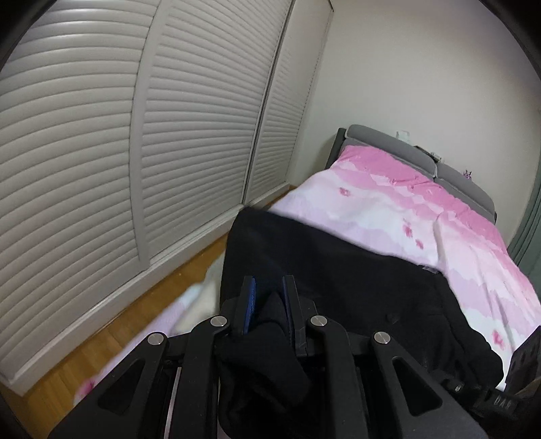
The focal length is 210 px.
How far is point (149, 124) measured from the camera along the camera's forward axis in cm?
54.2

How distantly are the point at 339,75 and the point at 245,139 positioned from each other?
1384mm

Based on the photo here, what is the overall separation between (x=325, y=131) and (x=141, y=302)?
208.7 centimetres

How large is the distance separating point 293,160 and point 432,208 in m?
1.572

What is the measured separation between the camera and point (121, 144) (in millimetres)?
479

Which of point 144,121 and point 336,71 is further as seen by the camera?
point 336,71

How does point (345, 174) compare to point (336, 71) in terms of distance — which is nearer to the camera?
point (345, 174)

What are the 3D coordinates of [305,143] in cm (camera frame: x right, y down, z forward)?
(39.7, -90.5, 202.6)

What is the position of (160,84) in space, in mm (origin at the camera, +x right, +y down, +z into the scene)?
(-347, -474, 493)

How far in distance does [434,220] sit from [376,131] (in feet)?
4.239

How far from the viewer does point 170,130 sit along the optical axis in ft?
2.121

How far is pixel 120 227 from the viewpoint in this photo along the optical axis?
604 mm

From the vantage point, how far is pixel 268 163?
1624mm

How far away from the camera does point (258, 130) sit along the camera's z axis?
1244mm

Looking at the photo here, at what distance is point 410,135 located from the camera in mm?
1518

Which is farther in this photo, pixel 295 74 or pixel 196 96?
pixel 295 74

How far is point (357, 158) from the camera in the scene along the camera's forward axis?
44.71 inches
